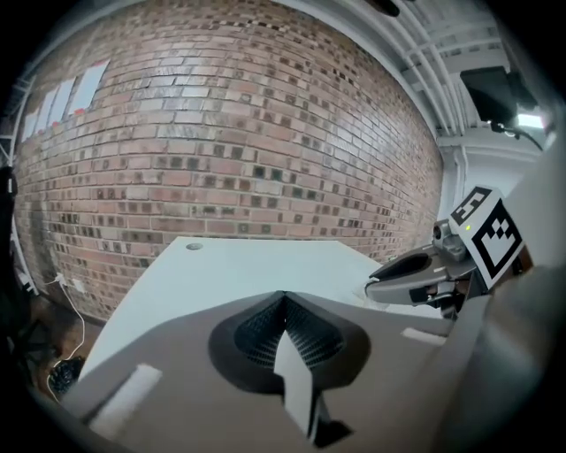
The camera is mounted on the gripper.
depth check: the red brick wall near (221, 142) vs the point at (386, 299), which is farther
That's the red brick wall near (221, 142).

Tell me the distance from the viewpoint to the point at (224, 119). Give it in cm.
Around 41.2 centimeters.

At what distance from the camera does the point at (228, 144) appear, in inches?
Roughly 17.6 inches from the viewpoint.

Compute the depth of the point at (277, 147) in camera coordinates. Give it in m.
Around 0.513 meters.

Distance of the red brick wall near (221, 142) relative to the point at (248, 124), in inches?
Around 5.2 inches, point to point.

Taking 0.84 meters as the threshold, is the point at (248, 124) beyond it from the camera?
no

